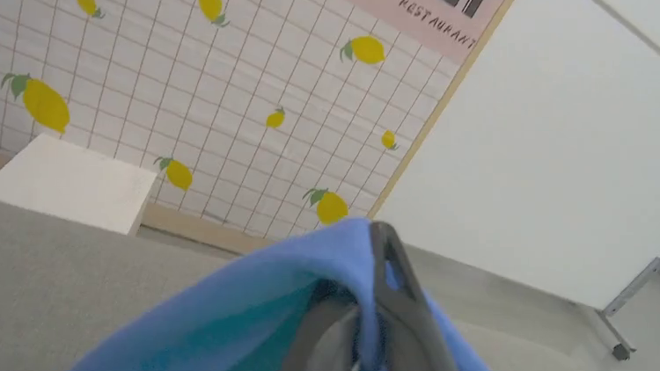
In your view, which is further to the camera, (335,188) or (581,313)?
(581,313)

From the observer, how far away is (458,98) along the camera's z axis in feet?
3.59

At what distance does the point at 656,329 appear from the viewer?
187.3 centimetres

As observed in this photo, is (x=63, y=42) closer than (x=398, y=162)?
Yes

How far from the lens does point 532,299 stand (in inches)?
64.30

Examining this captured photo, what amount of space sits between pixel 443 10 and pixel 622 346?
148.1 cm

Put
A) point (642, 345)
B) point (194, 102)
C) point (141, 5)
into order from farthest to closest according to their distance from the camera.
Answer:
point (642, 345) > point (194, 102) > point (141, 5)

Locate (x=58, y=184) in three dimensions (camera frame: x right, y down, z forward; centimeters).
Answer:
(-47.2, -0.2, 76.3)

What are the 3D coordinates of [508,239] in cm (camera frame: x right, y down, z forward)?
(58.0, 17.5, 136.7)

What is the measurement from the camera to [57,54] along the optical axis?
0.78 m

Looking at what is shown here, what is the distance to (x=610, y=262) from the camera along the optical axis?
4.863ft

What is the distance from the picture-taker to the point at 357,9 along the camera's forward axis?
0.79 m

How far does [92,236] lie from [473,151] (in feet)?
3.28

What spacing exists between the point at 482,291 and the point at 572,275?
1.097 feet

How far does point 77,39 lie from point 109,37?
0.05 meters

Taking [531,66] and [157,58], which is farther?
[531,66]

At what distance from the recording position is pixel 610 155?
1240 mm

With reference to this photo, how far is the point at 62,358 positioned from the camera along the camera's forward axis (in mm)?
287

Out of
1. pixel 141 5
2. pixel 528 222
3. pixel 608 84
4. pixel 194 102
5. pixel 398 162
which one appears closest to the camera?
pixel 141 5

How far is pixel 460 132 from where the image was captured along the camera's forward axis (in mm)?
1148

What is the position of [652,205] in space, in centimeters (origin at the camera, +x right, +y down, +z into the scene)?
(107.5, 6.4, 136.5)

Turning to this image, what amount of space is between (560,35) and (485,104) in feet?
0.77

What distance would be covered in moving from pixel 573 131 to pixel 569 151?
0.06 meters
